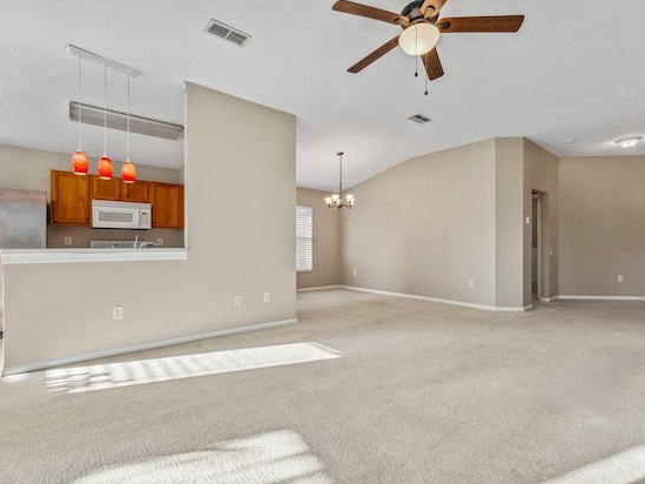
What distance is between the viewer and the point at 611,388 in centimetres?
249

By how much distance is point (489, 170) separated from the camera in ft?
18.5

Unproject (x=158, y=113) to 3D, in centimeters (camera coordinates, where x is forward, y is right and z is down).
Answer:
(448, -224, -176)

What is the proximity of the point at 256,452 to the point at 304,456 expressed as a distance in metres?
0.26

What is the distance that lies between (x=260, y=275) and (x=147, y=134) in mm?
2730

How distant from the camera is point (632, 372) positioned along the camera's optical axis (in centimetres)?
278

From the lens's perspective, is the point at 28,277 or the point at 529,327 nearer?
the point at 28,277

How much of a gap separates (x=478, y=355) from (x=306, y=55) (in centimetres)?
357

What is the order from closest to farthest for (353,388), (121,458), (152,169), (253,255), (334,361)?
1. (121,458)
2. (353,388)
3. (334,361)
4. (253,255)
5. (152,169)

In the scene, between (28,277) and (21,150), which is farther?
(21,150)

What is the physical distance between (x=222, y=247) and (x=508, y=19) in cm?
354

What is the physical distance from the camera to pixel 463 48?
323 centimetres

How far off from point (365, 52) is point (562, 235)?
6299 mm

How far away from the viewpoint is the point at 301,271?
830 centimetres

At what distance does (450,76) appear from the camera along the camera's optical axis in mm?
3743

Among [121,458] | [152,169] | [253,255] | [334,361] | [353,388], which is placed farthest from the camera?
[152,169]

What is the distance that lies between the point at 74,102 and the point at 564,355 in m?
6.30

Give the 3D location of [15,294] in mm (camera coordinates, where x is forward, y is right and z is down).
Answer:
(2914, -2696, 461)

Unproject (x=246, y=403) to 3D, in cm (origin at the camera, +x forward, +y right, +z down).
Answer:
(231, -54, 115)

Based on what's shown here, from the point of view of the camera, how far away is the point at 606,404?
7.30ft

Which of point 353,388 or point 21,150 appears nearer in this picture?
point 353,388

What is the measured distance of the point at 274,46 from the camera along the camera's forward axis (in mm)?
3197

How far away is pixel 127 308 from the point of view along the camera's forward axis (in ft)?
11.3
